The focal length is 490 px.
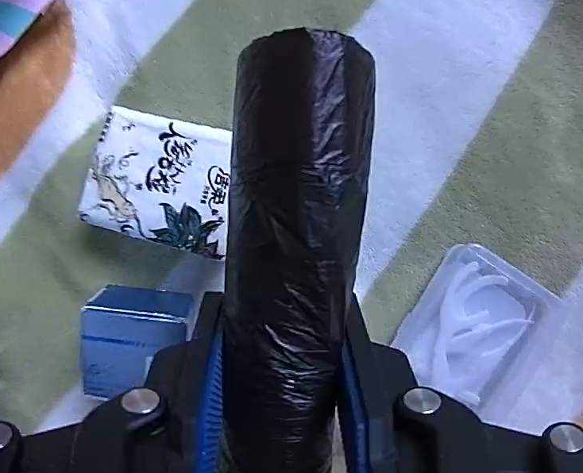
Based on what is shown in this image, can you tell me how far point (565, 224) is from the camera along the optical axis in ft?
0.621

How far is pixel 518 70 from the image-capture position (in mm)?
195

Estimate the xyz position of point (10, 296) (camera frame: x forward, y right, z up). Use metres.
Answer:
(0.187, -0.122, -0.029)

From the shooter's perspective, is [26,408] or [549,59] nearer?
[26,408]

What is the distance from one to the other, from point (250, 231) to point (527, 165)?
14.9 cm

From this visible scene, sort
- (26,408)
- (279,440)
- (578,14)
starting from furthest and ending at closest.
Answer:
(578,14) > (26,408) > (279,440)

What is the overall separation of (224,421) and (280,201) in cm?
4.9

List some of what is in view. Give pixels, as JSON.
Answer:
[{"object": "clear floss case", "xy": [474, 319]}]

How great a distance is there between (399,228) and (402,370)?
107 millimetres

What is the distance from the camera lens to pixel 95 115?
19.7 cm

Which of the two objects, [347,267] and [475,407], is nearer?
[347,267]

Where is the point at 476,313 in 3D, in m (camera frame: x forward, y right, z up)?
(0.189, 0.076, -0.033)

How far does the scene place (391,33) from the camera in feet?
0.657

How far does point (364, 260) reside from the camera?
0.192 m

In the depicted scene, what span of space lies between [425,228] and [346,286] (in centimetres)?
10.3

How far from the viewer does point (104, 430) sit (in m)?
0.071

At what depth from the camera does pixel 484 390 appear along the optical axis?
7.29 inches

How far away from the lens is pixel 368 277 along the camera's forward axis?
19.2 cm
